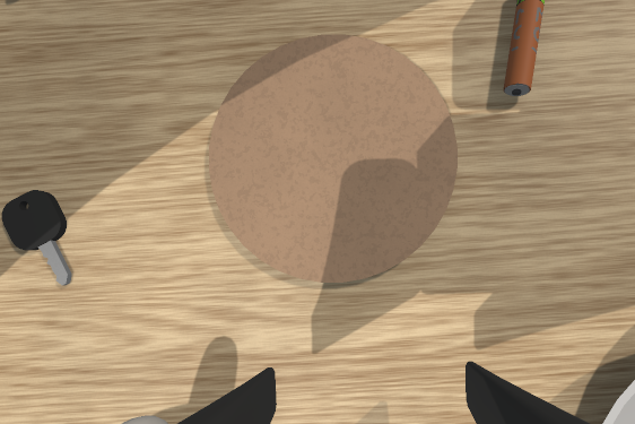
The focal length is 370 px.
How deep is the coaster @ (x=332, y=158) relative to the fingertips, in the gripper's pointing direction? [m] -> I'd say 0.034 m.
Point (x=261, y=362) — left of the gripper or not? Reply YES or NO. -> YES
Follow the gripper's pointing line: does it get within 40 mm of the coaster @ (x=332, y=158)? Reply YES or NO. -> NO
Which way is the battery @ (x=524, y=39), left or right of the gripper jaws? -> Right, judging by the image.
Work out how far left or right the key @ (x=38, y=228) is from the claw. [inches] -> It's 5.5 in left.
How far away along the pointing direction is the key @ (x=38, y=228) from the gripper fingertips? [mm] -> About 34 mm.
